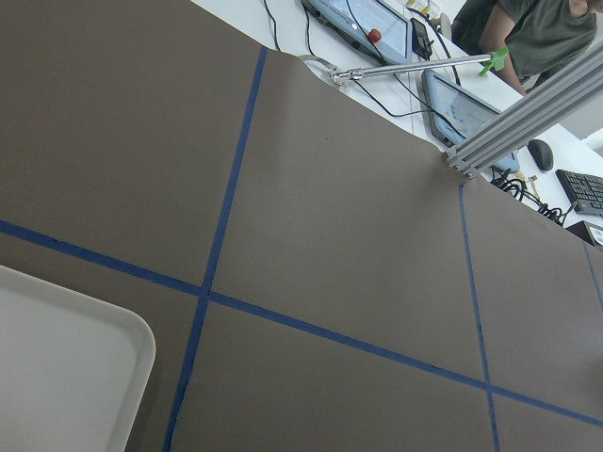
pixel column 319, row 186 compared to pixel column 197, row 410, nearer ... pixel column 197, row 410
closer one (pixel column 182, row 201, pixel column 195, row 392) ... pixel column 195, row 392
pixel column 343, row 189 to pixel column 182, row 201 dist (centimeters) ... 23.1
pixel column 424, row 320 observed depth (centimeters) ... 56.5
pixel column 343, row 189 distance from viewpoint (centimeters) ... 59.2
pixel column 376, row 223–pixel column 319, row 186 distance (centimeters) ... 9.6
